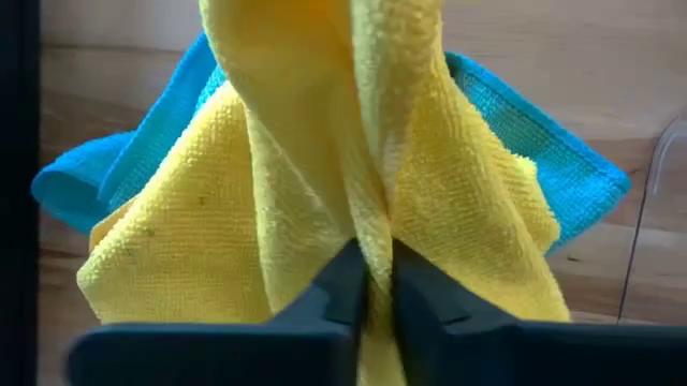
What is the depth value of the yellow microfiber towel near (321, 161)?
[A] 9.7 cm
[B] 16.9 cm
A
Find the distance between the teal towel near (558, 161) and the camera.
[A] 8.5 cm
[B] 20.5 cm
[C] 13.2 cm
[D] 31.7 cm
C
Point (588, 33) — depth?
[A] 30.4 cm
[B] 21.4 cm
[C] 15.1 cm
C
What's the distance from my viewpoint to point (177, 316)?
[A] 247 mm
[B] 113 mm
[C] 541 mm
B
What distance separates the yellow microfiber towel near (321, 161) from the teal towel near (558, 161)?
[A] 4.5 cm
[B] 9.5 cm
B
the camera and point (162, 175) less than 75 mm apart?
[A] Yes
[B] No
B
